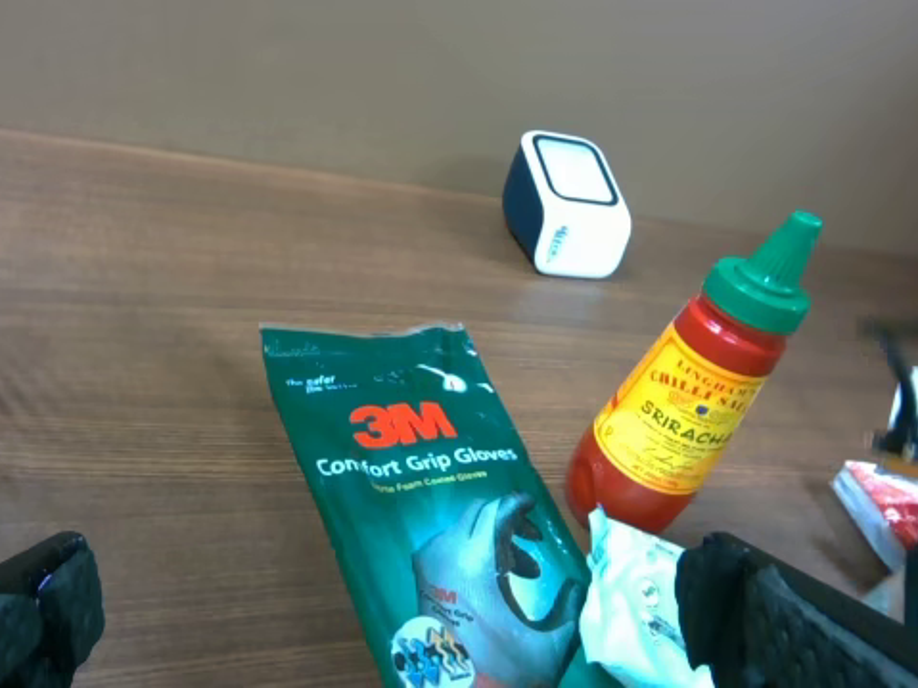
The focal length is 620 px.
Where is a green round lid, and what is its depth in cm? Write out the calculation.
Position in the image: (752, 286)
Edges: (743, 323), (799, 211)
Size in the image = √((799 - 743)² + (323 - 211)²) = 125 px
Real size ≈ 4.8 cm
Distance = focal length · real size / size in the image = 620 · 4.8 / 125 = 23.8 cm
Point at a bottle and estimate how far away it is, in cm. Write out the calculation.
Position in the image: (658, 435)
Edges: (658, 341), (749, 405)
Size in the image = √((749 - 658)² + (405 - 341)²) = 111 px
Real size ≈ 4.9 cm
Distance = focal length · real size / size in the image = 620 · 4.9 / 111 = 27.4 cm
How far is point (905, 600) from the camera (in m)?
0.255
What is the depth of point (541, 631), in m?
0.262
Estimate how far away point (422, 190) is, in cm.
63.2
